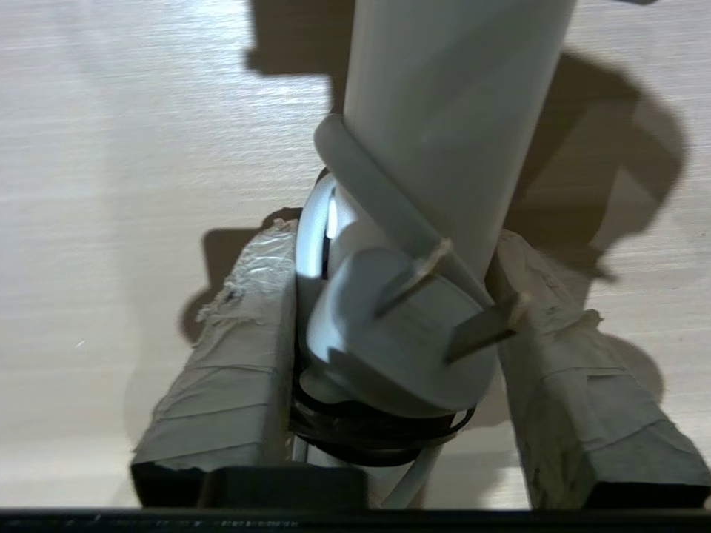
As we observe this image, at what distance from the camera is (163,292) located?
0.14m

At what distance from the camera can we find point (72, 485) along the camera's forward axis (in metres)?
0.17

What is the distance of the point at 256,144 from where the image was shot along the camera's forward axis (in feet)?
0.39

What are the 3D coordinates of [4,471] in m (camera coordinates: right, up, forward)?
(-0.123, -0.072, 0.164)

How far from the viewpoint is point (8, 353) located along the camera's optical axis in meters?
0.14

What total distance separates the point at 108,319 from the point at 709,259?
18.0cm

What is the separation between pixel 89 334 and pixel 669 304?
0.18 m

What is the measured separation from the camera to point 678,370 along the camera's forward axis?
6.48 inches

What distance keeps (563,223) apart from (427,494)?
12.0cm

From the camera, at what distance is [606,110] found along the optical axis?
12.1cm

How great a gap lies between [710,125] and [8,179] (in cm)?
17.9

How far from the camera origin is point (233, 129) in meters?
0.12

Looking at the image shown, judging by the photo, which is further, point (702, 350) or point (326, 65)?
point (702, 350)

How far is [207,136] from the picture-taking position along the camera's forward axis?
0.379ft

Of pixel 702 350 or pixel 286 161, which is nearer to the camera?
pixel 286 161

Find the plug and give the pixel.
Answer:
(387, 334)

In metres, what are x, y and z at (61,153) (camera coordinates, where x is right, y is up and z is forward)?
(-0.071, 0.027, 0.114)
